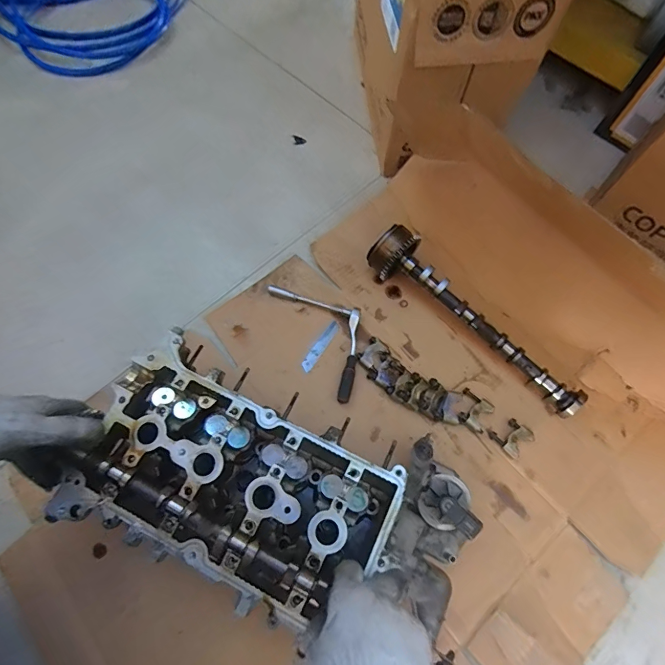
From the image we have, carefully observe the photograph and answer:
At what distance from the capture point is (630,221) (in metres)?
0.65

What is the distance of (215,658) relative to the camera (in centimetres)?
46.0

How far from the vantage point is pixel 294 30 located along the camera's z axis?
0.98m

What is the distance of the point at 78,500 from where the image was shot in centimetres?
42.3

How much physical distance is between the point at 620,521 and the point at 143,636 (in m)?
0.62

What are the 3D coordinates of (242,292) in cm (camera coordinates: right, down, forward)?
(-15.0, -6.7, 66.5)

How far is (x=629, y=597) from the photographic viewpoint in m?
0.50

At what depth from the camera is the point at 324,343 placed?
630mm

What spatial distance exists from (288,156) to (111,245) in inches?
14.91

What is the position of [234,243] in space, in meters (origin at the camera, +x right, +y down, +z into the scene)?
(-0.183, -0.165, 0.736)

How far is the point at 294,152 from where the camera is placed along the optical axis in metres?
0.81

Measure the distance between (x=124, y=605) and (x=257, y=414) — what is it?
11.62 inches

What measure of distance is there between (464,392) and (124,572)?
0.51 m

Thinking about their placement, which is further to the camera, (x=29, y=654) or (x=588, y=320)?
(x=588, y=320)

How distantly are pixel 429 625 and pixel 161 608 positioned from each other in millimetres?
319

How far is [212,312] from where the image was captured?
0.64 m

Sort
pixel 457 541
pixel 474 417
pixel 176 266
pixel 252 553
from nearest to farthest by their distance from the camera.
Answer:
pixel 252 553, pixel 457 541, pixel 474 417, pixel 176 266

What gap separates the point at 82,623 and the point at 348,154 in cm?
85.9

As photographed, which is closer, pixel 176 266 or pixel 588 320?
pixel 588 320

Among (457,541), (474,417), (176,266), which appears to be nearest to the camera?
(457,541)

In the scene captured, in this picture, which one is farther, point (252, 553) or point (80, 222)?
point (80, 222)

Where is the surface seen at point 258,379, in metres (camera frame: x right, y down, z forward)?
(-0.112, 0.070, 0.596)

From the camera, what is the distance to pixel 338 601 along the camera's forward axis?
0.33 metres
